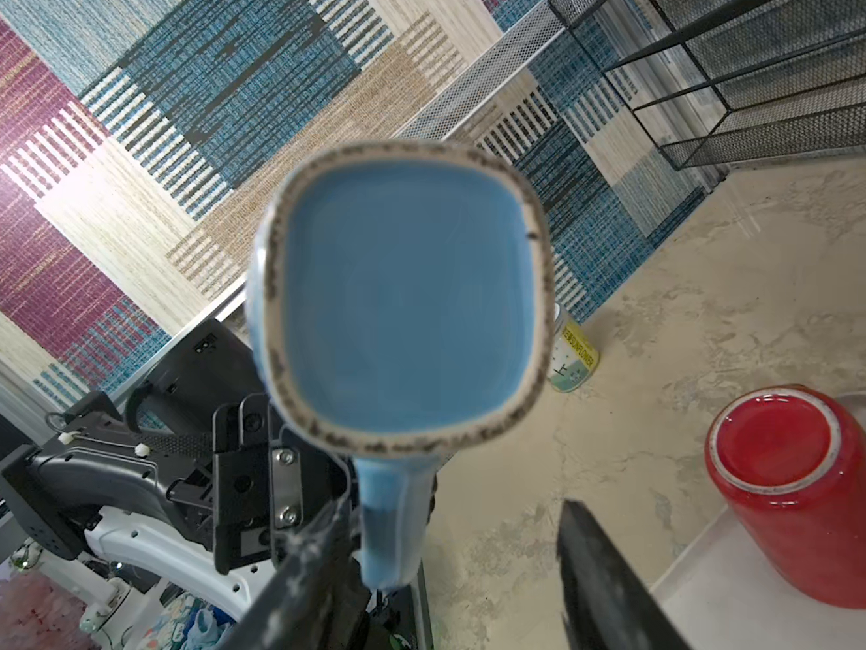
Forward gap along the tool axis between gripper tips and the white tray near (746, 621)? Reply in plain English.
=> The remaining forward travel before the fingers are even with the white tray near (746, 621) is 99 millimetres.
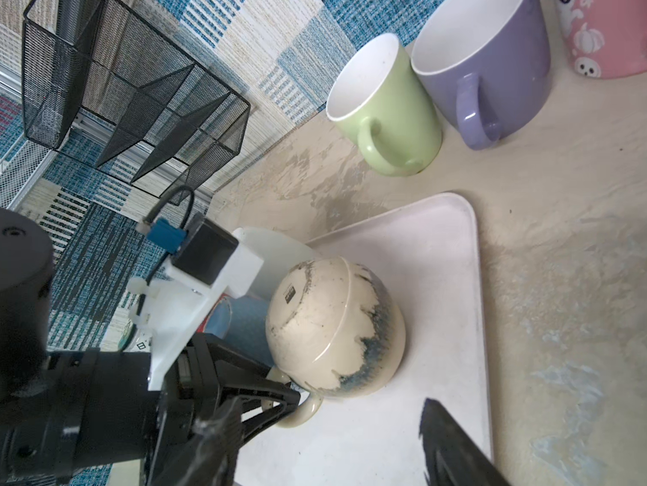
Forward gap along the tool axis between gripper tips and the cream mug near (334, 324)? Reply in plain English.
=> The remaining forward travel before the fingers are even with the cream mug near (334, 324) is 90 millimetres.
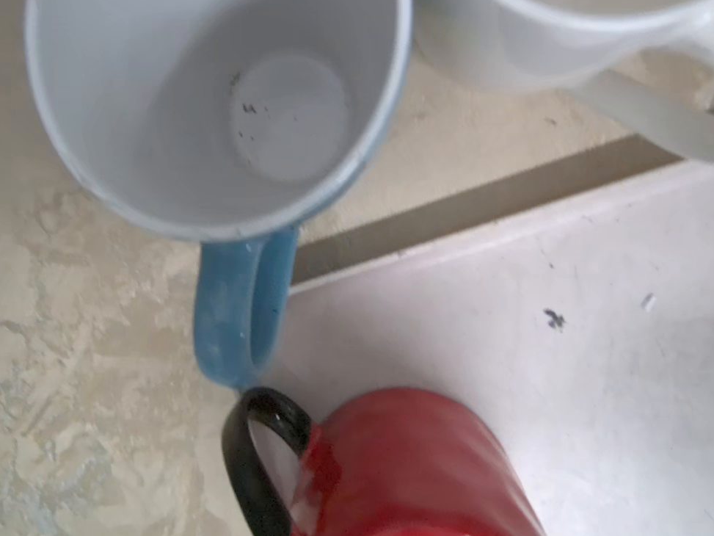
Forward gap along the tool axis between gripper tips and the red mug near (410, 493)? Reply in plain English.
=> The remaining forward travel before the fingers are even with the red mug near (410, 493) is 30 millimetres.
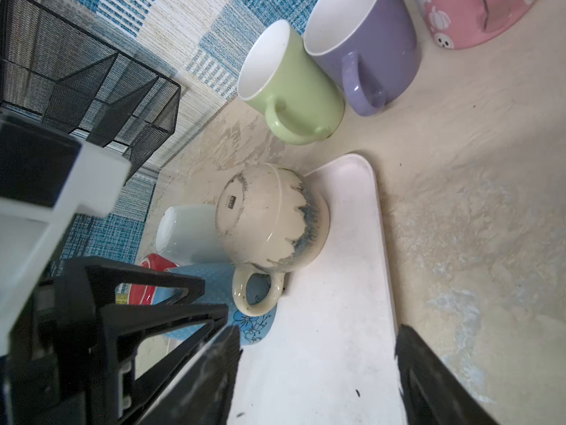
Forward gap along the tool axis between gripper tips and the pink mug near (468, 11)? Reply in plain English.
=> The remaining forward travel before the fingers are even with the pink mug near (468, 11) is 160 millimetres.
